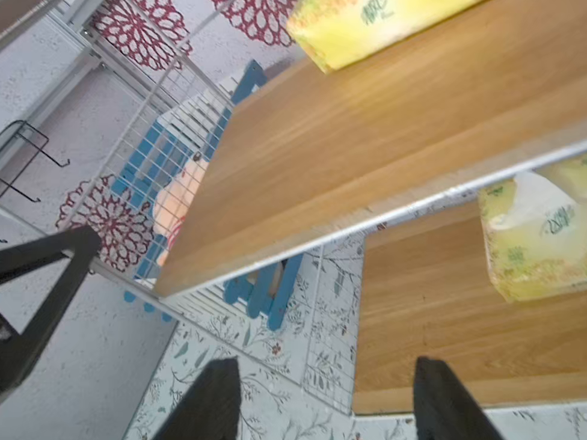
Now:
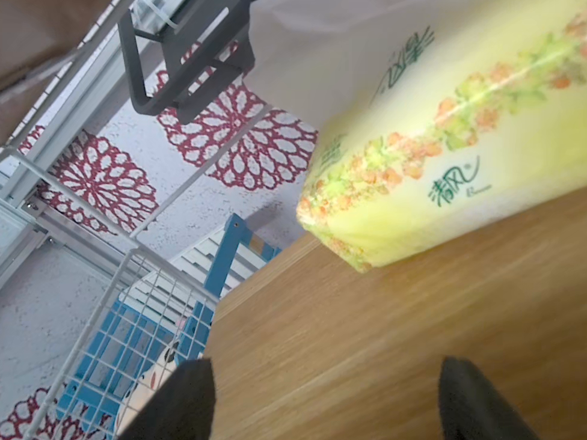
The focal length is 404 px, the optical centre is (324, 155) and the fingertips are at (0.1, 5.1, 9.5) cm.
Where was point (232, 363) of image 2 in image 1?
[240, 135]
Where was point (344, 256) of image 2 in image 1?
[314, 59]
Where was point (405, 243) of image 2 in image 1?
[348, 50]
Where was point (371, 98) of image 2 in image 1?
out of view
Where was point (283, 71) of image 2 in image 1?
out of view
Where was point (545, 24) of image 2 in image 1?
out of view
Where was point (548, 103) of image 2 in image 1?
out of view
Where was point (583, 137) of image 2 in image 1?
out of view
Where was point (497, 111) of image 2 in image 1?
out of view
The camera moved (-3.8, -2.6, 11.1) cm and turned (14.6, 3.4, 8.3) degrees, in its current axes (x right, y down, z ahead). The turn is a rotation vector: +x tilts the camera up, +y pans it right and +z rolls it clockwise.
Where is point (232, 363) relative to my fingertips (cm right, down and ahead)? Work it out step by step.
Same point in image 1: (240, 135)
Lens distortion: small, but non-square pixels can throw off triangulation
Depth ≈ 23.6 cm
Right of the camera ≈ -5.4 cm
Down from the camera ≈ 11.4 cm
Offset = (right, down, depth) - fingertips = (-5.4, 11.4, 23.6) - (0.1, 5.1, 9.5) = (-5.5, 6.3, 14.1) cm
Between the fingers? no
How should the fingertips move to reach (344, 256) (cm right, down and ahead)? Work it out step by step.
Same point in image 1: (314, 59)
Lens distortion: small, but non-square pixels can throw off triangulation
Depth ≈ 18.4 cm
Right of the camera ≈ 0.9 cm
Down from the camera ≈ 4.3 cm
Offset = (right, down, depth) - fingertips = (0.9, 4.3, 18.4) - (0.1, 5.1, 9.5) = (0.8, -0.8, 8.9) cm
Between the fingers? no
